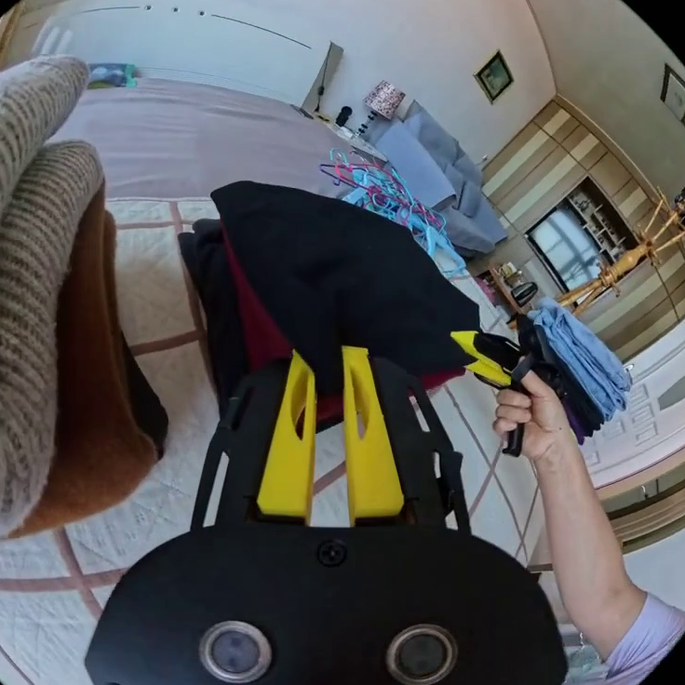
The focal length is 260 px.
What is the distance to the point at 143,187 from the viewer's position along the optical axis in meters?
0.365

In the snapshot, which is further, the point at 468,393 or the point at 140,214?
the point at 468,393

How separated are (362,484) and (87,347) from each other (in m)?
0.173

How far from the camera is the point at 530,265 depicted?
3.180 meters

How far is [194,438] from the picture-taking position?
9.32 inches

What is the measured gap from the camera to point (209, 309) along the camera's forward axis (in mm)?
293

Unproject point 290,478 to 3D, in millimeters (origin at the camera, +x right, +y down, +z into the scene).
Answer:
(-14, 38, 66)

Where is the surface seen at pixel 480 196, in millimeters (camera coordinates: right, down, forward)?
(2016, -2088, 3157)

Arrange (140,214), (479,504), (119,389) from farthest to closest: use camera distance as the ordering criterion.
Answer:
(479,504) > (140,214) > (119,389)

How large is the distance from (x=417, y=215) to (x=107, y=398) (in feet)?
3.257

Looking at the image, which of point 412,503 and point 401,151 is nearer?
point 412,503

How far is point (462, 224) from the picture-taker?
8.141 ft

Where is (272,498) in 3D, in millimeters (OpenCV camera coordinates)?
(-18, 42, 61)

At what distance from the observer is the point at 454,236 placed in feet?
8.028

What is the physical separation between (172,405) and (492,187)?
16.256 feet

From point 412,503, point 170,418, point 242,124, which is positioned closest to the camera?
point 412,503

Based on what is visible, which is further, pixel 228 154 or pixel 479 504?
pixel 228 154

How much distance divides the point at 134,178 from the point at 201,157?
21.1 centimetres

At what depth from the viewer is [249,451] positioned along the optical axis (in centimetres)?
7.1

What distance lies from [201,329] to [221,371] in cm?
8.5

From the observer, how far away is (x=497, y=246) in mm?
3465

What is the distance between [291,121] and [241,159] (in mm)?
843

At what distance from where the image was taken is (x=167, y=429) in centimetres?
22.4
